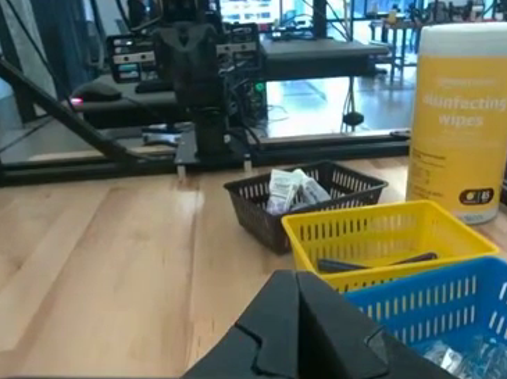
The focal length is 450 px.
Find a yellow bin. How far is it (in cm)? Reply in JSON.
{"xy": [370, 236], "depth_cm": 44.2}
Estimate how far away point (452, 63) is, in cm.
45.5
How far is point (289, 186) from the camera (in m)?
0.53
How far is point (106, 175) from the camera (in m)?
0.73
